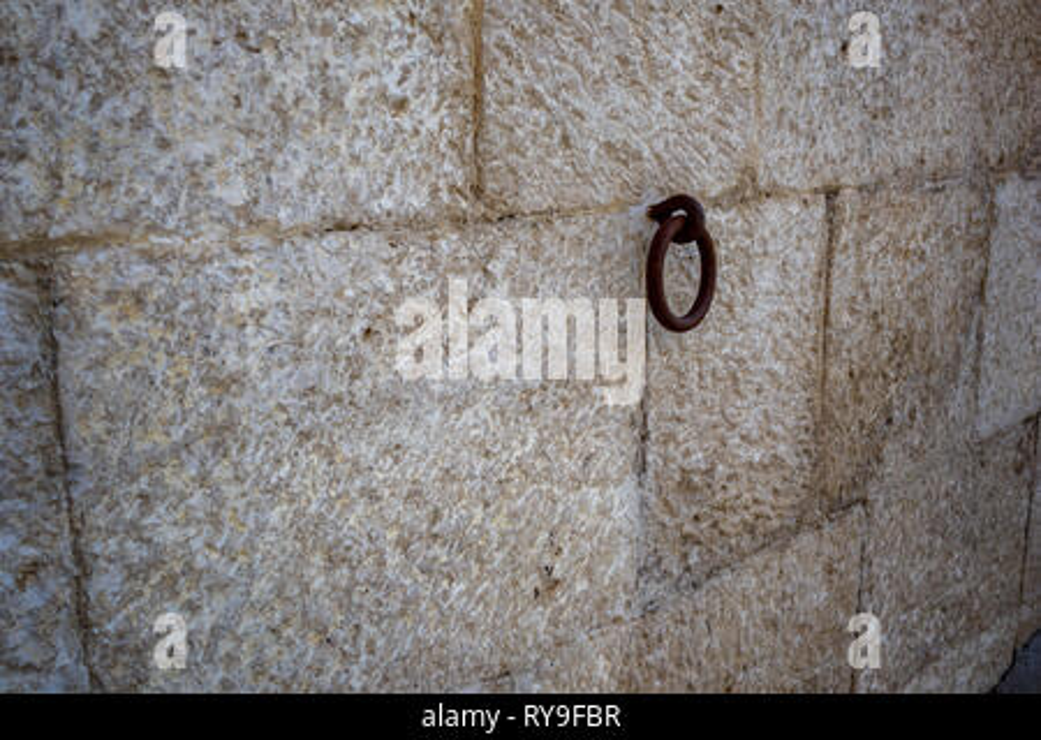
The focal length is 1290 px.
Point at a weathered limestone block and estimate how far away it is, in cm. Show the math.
Position in the image: (338, 459)
Endpoints: (70, 435), (635, 486)
Apparent size = sqrt((635 - 70)^2 + (486 - 435)^2) = 567 px
Physical size: about 48.2 cm
Distance = focal length * physical size / apparent size = 1290 * 48.2 / 567 = 109.7 cm
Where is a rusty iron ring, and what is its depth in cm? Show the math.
Position in the image: (658, 255)
Endpoints: (678, 195), (681, 329)
Apparent size = sqrt((681 - 678)^2 + (329 - 195)^2) = 134 px
Physical size: about 12.9 cm
Distance = focal length * physical size / apparent size = 1290 * 12.9 / 134 = 124.2 cm
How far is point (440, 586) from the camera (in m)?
1.19
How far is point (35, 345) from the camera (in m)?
0.96
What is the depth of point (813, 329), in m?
1.50
